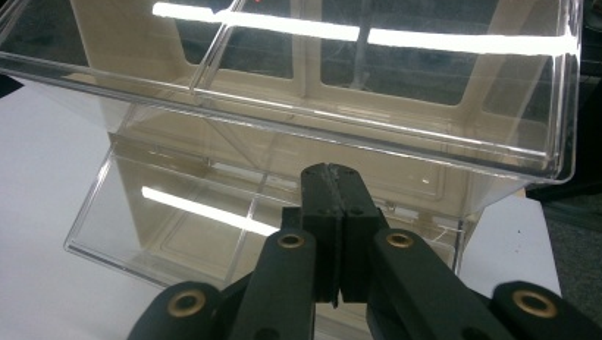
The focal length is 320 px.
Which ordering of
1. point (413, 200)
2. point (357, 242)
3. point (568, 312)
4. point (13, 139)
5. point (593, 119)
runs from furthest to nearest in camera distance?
point (593, 119) > point (13, 139) > point (413, 200) > point (357, 242) > point (568, 312)

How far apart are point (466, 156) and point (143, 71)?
249 millimetres

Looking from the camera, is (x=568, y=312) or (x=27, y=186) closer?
(x=568, y=312)

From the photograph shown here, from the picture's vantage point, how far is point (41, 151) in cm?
43.0

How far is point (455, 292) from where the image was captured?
0.056 m

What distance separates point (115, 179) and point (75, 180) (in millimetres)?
187

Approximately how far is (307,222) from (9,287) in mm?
358

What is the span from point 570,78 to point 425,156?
2.22 inches

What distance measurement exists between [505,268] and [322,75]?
0.801ft

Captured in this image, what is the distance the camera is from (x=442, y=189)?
0.188 m

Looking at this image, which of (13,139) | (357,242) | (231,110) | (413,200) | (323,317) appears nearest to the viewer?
(357,242)

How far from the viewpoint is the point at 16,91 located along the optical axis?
0.539 metres

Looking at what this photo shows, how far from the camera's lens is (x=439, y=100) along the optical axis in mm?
237

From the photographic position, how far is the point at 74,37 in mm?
201

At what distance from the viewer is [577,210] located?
1.102m

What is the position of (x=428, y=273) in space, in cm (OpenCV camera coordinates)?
(2.4, 2.0, 6.1)

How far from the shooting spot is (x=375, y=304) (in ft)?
0.243

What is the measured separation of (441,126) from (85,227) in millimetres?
275

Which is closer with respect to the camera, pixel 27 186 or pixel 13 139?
pixel 27 186

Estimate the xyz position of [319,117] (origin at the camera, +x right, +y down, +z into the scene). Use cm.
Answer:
(0.7, -1.9, 11.8)

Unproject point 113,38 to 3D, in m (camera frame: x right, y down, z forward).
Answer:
(-0.135, -0.095, 0.228)

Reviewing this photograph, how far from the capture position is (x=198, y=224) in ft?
1.084

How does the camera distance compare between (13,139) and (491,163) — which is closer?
(491,163)
